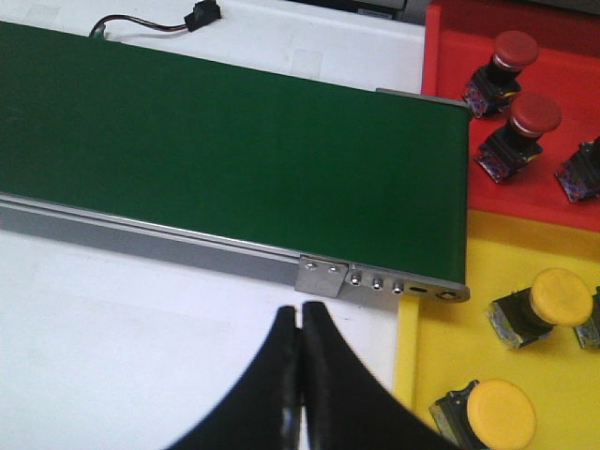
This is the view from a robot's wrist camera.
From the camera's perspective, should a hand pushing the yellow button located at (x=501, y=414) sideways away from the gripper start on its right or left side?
left
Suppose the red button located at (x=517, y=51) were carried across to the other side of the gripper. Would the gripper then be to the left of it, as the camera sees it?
no
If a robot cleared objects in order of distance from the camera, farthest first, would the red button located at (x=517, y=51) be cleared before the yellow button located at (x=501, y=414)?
yes
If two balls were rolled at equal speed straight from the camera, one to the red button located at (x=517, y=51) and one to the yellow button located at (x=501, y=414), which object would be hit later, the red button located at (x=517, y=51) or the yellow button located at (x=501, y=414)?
the red button
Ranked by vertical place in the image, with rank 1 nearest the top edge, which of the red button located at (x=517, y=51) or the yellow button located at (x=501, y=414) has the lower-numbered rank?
the red button
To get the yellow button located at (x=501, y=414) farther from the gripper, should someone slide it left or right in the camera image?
right
